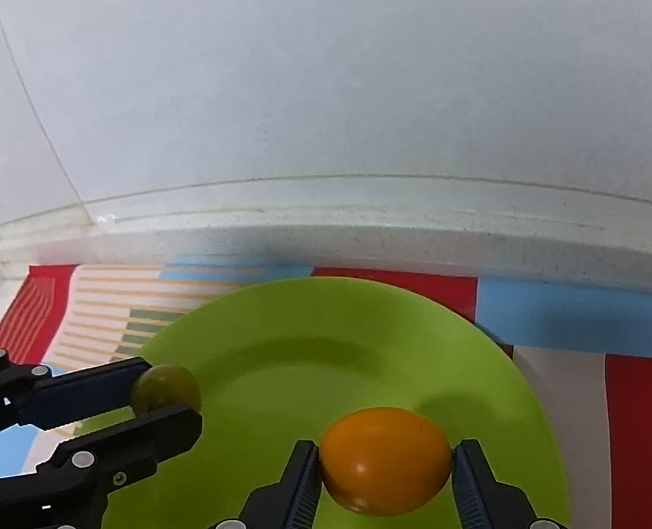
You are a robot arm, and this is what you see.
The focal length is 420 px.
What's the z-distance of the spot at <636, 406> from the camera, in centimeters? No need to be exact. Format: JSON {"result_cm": 14}
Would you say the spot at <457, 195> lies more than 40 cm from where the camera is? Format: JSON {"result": false}
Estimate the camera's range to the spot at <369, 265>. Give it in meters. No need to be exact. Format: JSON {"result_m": 0.22}
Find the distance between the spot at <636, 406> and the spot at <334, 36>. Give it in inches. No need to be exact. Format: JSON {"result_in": 8}
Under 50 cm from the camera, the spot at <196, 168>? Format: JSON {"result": true}
